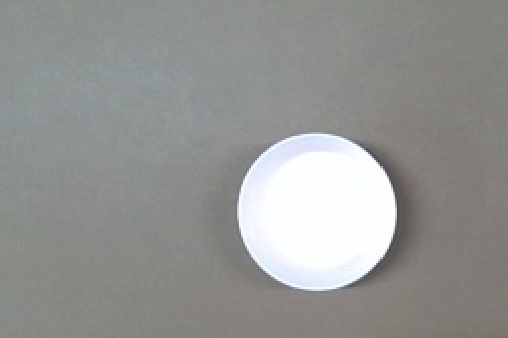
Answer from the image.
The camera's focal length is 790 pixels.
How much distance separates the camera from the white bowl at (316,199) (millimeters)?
About 632mm.

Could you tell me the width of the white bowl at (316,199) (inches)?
About 4.9in.

